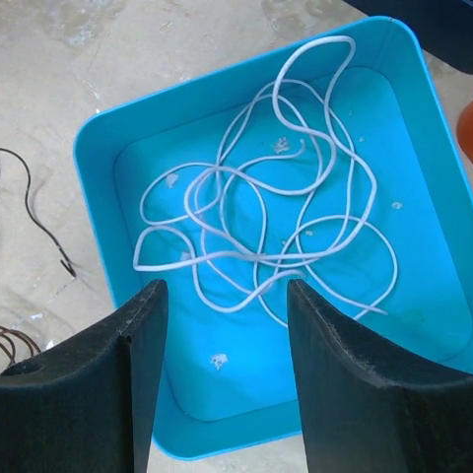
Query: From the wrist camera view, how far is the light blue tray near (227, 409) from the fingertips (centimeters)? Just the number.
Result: 14.2
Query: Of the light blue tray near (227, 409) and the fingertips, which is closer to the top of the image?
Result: the fingertips
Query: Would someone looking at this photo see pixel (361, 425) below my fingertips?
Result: yes
